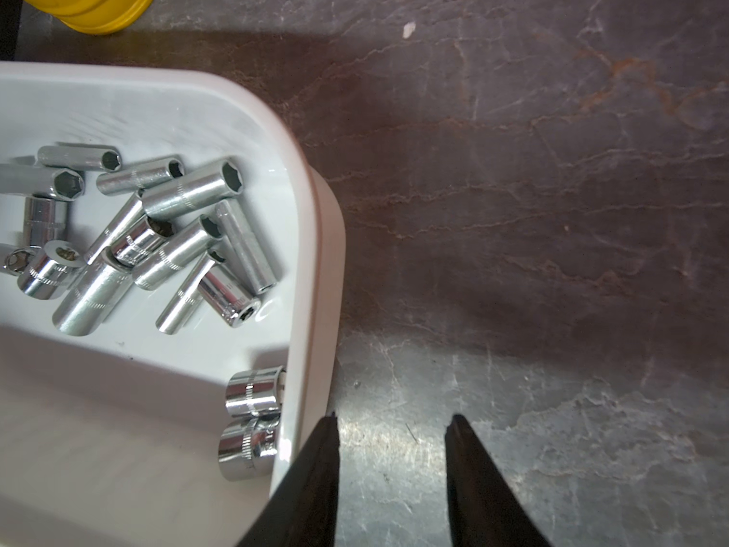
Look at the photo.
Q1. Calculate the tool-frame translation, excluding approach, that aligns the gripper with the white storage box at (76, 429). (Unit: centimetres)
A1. Move 16.6 cm left and 6.7 cm down.

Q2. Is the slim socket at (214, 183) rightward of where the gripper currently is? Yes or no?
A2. No.

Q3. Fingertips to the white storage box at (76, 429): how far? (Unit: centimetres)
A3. It's 18.6 cm.

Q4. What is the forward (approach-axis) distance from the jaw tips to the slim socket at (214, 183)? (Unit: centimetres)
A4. Approx. 9.7 cm.

